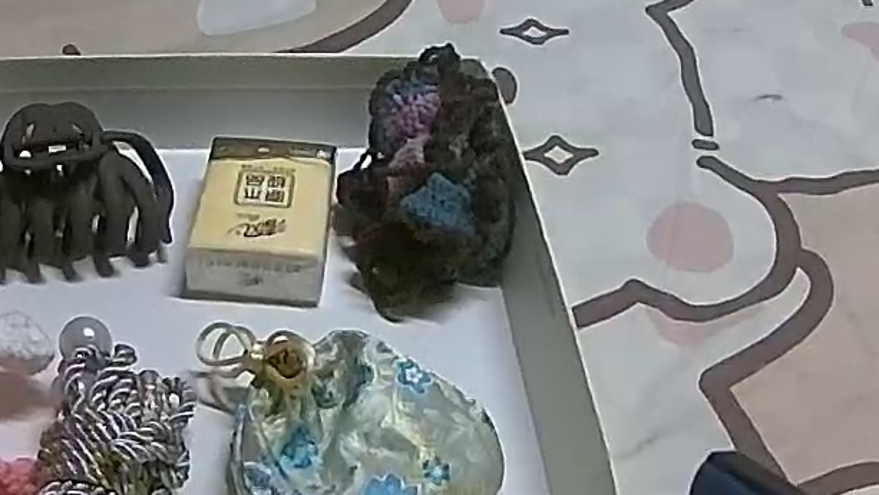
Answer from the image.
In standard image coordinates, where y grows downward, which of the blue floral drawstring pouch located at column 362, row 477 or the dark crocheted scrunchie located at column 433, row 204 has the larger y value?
the blue floral drawstring pouch
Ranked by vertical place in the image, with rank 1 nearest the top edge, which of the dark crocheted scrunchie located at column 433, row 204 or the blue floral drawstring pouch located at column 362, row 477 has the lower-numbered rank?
the dark crocheted scrunchie
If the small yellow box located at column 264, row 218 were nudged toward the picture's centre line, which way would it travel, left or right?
right
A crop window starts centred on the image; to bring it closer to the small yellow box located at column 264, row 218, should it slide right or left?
left
